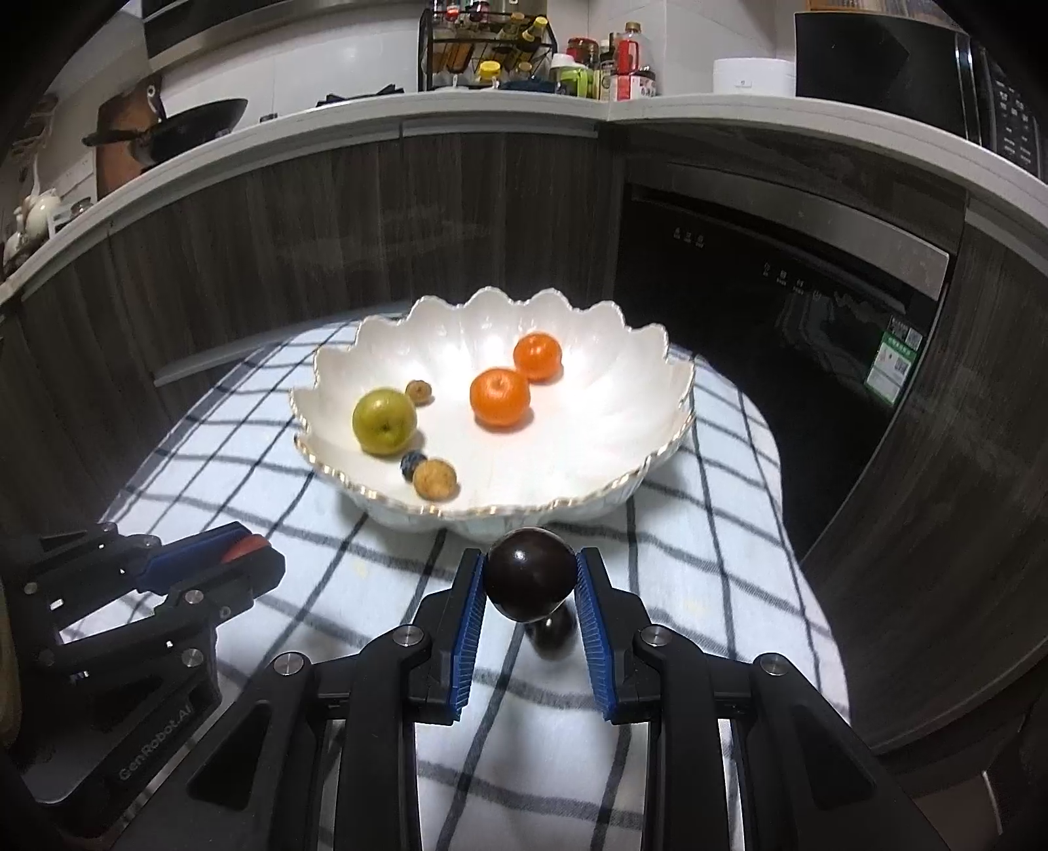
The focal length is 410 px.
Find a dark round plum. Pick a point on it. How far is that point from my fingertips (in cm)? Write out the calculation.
Where the fingertips would meet: at (532, 563), depth ≈ 12.9 cm
Dark round plum: at (529, 575), depth ≈ 10.7 cm
Forward = object depth - fingertip depth = 10.7 - 12.9 = -2.2 cm
Right of the fingertips ≈ -0.1 cm
Down from the fingertips ≈ -0.3 cm
Distance = √(forward² + right² + down²) = √((-2.2)² + (-0.1)² + (-0.3)²) = 2.2 cm
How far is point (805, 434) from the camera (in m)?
0.421
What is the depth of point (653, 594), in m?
0.200
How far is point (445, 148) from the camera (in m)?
0.524
